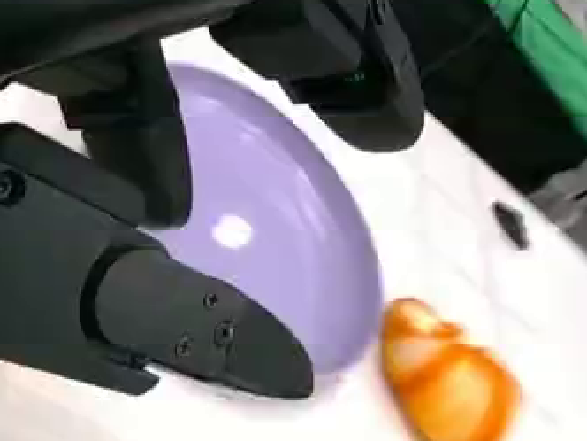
From where this photo was taken, how far away is the point at (317, 261)? Use centimetres. Return JSON. -> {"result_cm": 43.2}
What's farther from the viewpoint: the point at (526, 402) or the point at (236, 425)? Return JSON. -> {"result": "point at (526, 402)"}
As seen in the photo, which lies farther from the camera: the point at (327, 213) or the point at (121, 410)? Return JSON. -> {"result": "point at (327, 213)"}
does the point at (503, 429) sit further than 70 centimetres away from the lens
Return JSON. -> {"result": false}
From where this photo was taken, how far away is the point at (425, 330)? Use centimetres. Return JSON. -> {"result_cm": 43.3}
